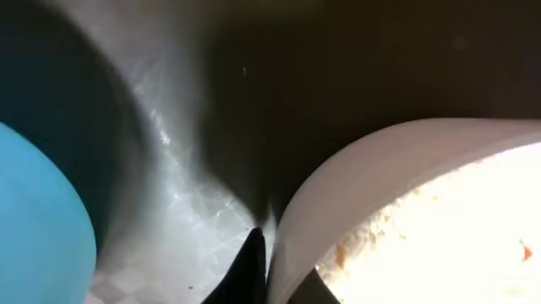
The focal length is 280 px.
Check whether the white bowl located at [339, 210] lies right of the TCP. yep
Tell me whether the white bowl located at [339, 210] is above or below the gripper axis in the wrist view, and how far. Target offset 3.0 cm up.
